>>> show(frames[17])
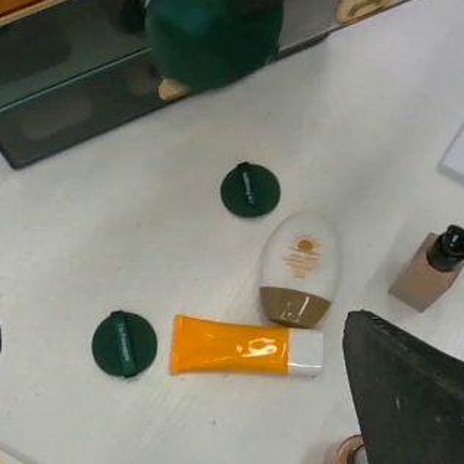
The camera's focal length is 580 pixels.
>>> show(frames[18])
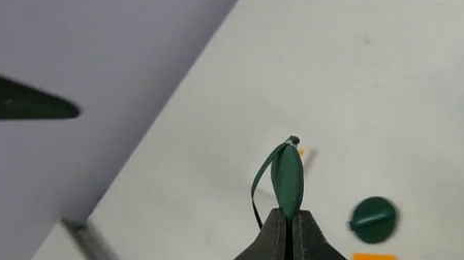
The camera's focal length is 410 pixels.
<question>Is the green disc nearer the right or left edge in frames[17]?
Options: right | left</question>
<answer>left</answer>
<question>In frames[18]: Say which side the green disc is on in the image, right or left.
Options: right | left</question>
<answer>right</answer>
